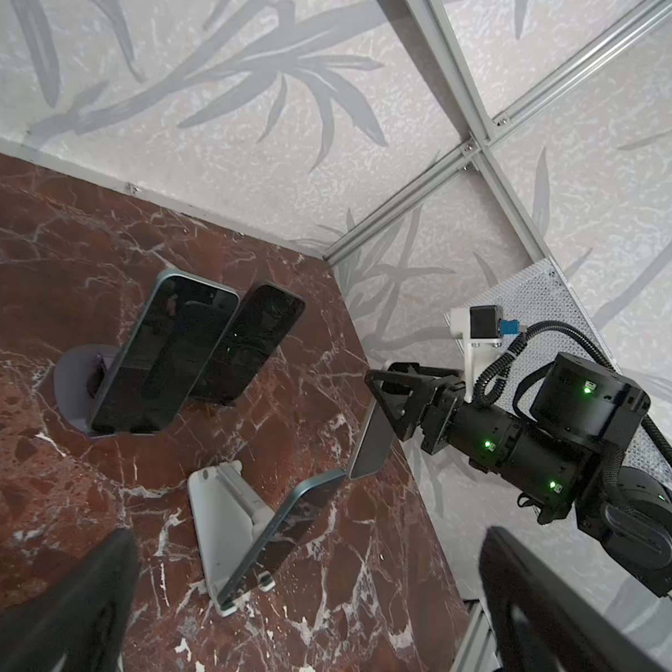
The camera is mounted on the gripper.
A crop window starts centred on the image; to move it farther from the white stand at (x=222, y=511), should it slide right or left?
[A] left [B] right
[B]
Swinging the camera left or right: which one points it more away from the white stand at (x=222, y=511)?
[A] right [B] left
[A]
